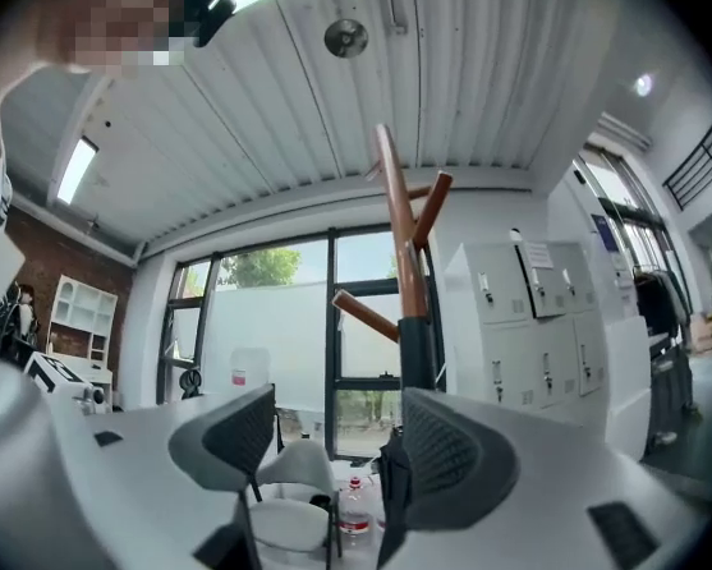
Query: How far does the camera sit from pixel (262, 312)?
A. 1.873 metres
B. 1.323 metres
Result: A
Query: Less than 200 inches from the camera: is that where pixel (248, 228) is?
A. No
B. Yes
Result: B
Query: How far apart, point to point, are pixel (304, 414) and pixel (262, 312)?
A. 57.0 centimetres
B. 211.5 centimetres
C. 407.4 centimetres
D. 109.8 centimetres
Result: D
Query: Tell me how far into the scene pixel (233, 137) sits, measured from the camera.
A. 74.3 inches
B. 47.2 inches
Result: B
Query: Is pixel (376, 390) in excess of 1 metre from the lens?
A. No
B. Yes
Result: B
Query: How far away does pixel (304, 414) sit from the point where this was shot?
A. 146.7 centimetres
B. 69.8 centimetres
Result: A
